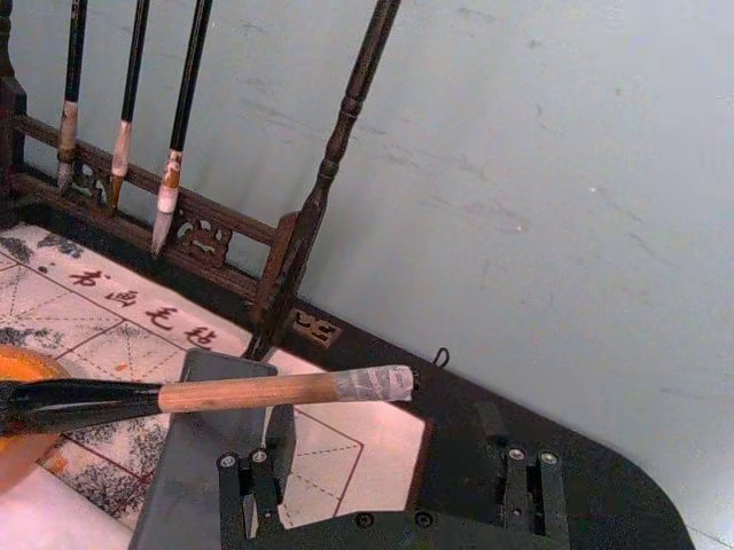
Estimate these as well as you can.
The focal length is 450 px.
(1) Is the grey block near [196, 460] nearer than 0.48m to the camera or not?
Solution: Yes
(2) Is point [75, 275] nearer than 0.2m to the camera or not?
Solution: No
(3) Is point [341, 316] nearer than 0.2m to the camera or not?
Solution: No
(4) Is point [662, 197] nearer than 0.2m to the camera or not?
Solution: No
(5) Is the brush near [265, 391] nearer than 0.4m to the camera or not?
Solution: Yes
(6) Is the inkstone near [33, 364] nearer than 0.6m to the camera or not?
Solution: Yes
